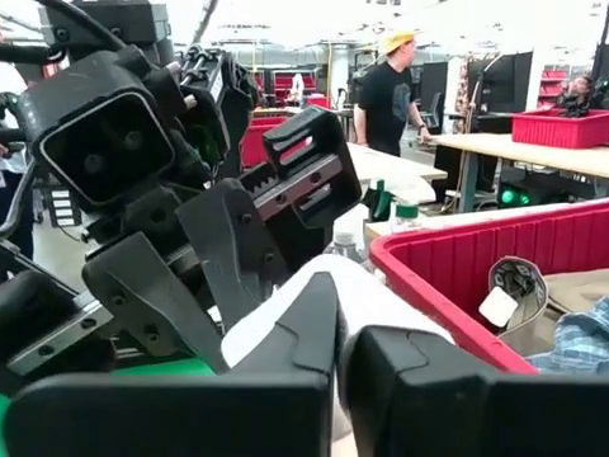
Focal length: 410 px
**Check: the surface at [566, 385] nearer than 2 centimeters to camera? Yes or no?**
No

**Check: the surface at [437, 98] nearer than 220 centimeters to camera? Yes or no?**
No

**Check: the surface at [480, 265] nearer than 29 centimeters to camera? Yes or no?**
No

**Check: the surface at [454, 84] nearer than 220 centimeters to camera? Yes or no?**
No

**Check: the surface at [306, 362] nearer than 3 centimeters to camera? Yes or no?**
No

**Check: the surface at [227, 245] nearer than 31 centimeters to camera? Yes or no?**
Yes

